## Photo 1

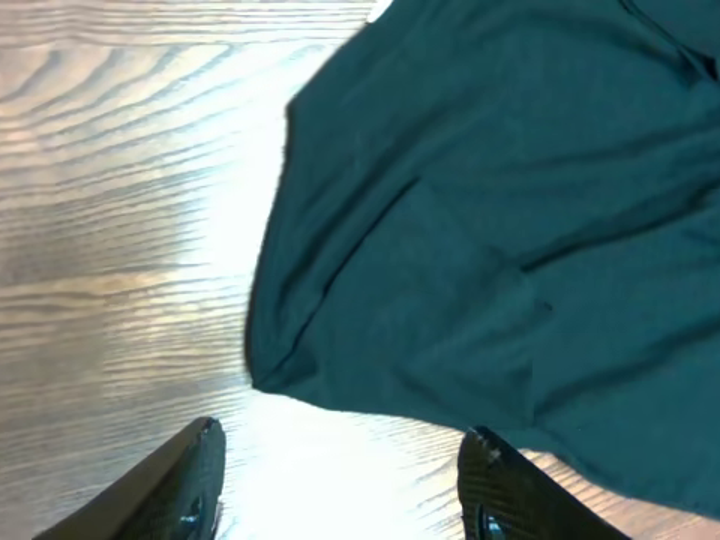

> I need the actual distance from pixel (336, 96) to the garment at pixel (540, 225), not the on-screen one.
17.3cm.
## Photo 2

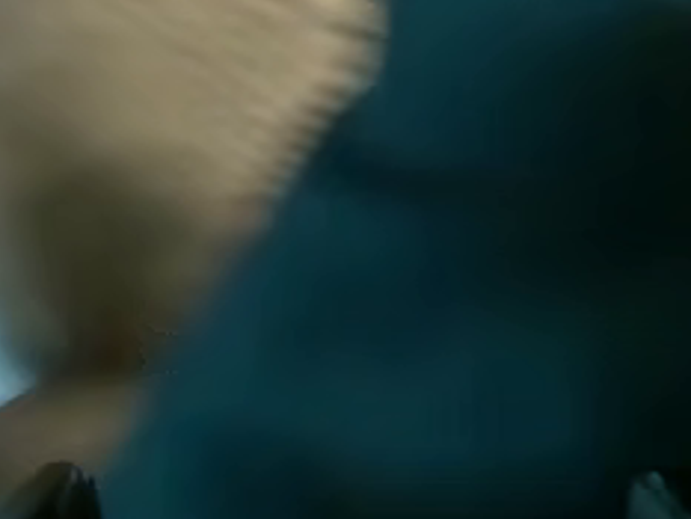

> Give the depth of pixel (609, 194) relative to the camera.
14.8cm.
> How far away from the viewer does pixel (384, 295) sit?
16.8cm.
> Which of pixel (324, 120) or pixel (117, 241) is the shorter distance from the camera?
Pixel (324, 120).
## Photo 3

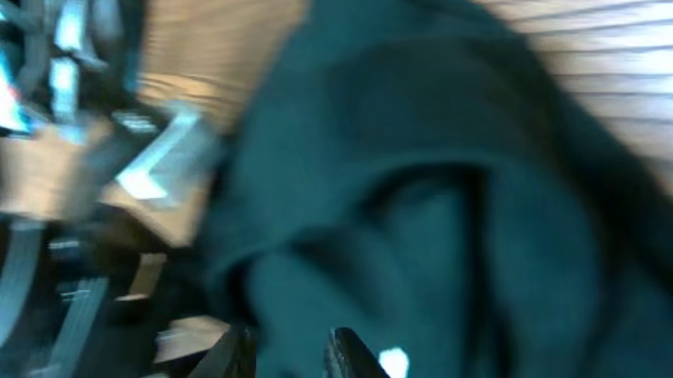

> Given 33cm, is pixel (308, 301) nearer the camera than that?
Yes.
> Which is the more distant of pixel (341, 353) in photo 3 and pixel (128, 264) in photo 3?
Pixel (128, 264) in photo 3.
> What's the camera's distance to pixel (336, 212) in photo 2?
17.1cm.
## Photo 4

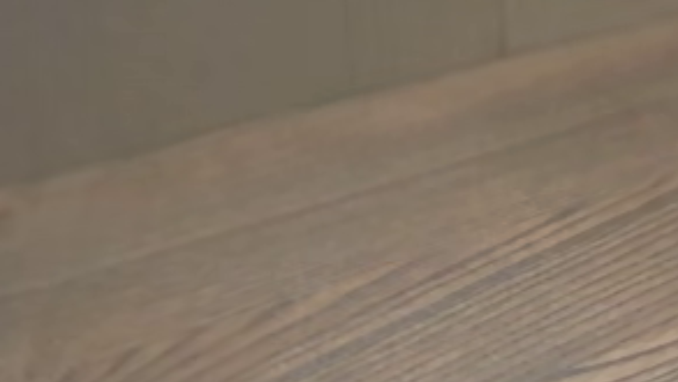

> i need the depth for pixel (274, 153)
57.7cm.
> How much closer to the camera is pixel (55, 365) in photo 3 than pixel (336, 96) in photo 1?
13.9cm.
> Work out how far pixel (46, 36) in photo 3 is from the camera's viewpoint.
34.4cm.
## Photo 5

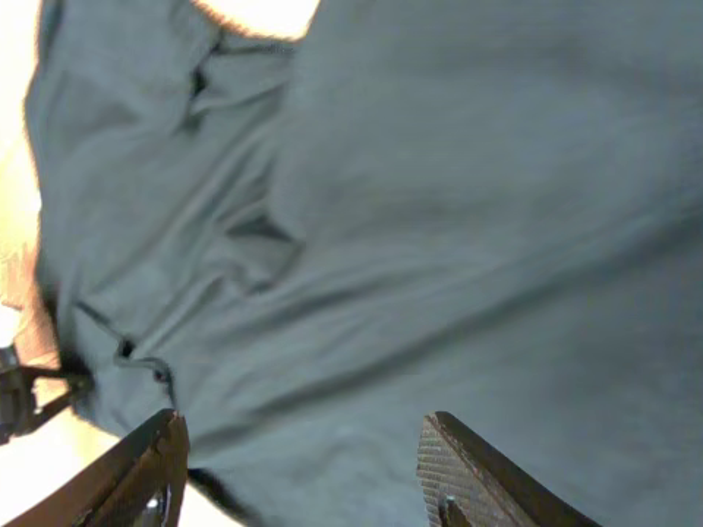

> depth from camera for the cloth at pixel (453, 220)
24.1cm.
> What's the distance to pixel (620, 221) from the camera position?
20.6cm.
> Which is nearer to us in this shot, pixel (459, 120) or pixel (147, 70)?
Pixel (459, 120).
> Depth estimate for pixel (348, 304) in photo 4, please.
40.4cm.
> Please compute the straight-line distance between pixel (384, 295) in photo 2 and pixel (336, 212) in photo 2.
1.7cm.
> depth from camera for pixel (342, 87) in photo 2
16.9cm.
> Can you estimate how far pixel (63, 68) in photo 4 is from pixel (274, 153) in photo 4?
16.3cm.
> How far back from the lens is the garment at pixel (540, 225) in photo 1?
35.8cm.
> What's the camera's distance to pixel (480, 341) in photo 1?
34.6cm.
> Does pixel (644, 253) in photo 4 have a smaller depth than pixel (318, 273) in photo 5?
No.
